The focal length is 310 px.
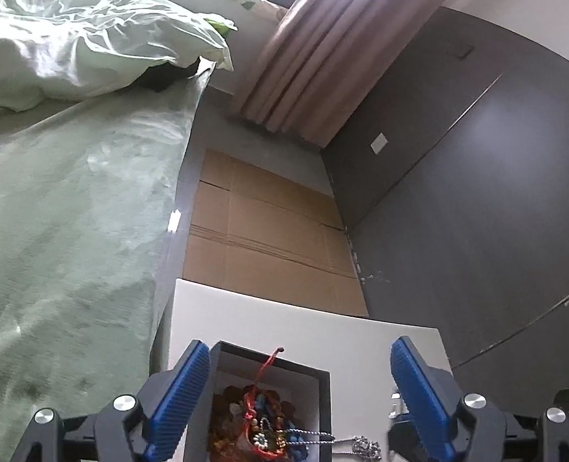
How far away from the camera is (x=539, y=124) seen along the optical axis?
0.65 meters

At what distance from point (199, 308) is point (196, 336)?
0.03 metres

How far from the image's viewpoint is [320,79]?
4.524ft

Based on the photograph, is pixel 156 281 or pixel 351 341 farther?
pixel 351 341

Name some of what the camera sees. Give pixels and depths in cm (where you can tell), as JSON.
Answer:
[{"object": "green sheet", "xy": [28, 243]}, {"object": "dark wall panel", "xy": [525, 198], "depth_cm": 66.2}, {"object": "pendant", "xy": [364, 448], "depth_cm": 26.3}, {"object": "white table", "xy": [262, 318], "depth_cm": 32.1}, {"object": "black jewelry box", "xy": [326, 422], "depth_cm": 21.1}, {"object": "rumpled duvet", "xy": [53, 49]}]

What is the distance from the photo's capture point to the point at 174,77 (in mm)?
552

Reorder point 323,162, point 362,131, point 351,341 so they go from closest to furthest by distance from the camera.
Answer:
point 351,341 < point 362,131 < point 323,162

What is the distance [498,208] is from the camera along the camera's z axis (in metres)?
0.74

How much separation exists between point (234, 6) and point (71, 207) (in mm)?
1389

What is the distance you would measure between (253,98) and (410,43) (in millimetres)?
884

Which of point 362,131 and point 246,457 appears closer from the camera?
point 246,457

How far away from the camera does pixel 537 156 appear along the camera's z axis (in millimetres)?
644

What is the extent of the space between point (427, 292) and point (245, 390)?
0.83 m

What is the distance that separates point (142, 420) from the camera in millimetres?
66

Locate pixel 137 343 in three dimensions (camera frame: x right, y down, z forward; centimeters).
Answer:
(-13.4, 9.8, 23.8)

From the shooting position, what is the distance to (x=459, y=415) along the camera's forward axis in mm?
63

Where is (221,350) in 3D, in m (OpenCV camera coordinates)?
(-0.049, 0.090, 0.219)

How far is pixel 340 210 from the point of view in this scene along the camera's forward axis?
4.818ft
